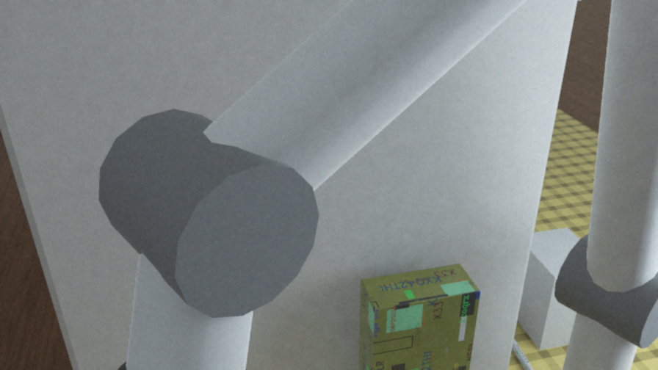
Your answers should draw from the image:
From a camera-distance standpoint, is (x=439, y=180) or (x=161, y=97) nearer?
(x=161, y=97)

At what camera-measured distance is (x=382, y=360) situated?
1.536 ft

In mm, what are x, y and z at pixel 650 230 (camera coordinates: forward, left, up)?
(397, -213, -30)

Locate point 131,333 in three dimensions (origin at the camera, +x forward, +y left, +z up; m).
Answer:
(0.243, 0.080, -0.060)

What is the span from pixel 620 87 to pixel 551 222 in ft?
1.828

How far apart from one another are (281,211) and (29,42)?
0.215m

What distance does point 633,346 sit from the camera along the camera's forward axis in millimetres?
469

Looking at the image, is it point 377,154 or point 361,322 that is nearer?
point 377,154

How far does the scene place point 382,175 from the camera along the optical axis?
18.08 inches

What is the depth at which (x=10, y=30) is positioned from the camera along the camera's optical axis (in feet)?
1.117

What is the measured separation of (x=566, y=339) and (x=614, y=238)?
11.04 inches

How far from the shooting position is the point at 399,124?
44.2 cm

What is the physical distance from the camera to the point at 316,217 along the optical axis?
0.799ft

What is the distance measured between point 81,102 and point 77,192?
6.4 cm

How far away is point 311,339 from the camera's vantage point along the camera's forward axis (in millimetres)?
519

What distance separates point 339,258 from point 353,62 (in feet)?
0.911

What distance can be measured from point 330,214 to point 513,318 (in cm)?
24.0

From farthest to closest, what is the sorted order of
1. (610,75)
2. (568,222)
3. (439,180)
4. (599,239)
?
(568,222) > (439,180) > (599,239) > (610,75)

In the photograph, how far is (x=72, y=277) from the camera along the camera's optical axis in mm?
425

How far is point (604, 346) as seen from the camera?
46.9 cm

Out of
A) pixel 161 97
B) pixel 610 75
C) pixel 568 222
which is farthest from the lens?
pixel 568 222

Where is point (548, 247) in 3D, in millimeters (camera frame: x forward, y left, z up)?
(648, -237, -68)
